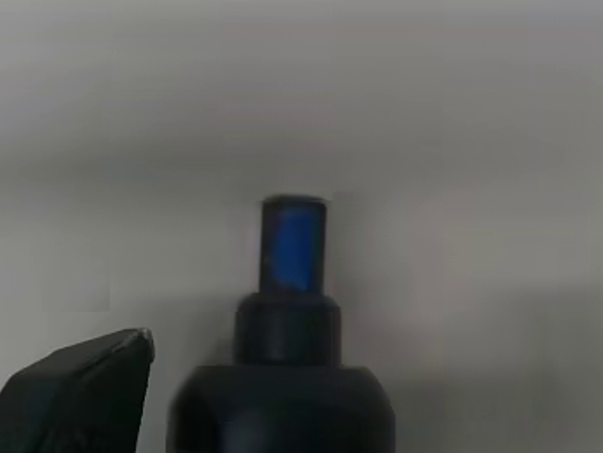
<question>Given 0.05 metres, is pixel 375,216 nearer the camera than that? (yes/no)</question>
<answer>No</answer>
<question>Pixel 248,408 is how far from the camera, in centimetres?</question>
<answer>9.6</answer>
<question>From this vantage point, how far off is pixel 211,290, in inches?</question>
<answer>4.7</answer>
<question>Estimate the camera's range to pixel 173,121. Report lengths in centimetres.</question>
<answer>12.3</answer>
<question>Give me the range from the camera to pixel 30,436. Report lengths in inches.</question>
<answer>2.6</answer>
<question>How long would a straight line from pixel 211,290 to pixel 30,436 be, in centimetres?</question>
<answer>5.6</answer>
